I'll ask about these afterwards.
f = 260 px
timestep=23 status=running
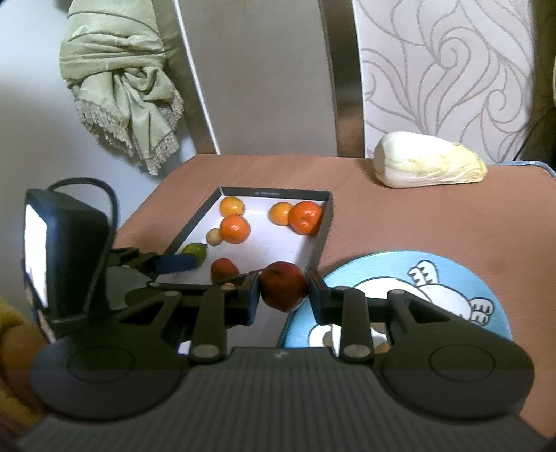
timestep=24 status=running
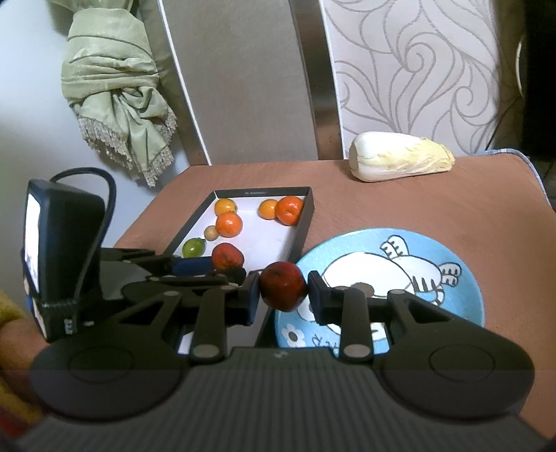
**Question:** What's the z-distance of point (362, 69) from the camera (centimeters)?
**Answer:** 47.8

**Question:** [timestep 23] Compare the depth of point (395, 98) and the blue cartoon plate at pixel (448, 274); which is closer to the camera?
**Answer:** blue cartoon plate at pixel (448, 274)

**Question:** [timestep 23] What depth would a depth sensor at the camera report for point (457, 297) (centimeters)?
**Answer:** 20.1

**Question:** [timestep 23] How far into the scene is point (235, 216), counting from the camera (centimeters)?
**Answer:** 32.2

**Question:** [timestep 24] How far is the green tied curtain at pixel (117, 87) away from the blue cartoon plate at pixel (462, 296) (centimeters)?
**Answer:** 67.4

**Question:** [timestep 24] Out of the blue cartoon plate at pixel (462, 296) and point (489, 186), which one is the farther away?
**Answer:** point (489, 186)

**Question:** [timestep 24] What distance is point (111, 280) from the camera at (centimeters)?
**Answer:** 13.4

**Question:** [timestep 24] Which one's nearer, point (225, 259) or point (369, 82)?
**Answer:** point (225, 259)

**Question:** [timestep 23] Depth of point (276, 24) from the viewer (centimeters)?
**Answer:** 37.2

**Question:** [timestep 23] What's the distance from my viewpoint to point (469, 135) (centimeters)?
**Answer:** 44.4

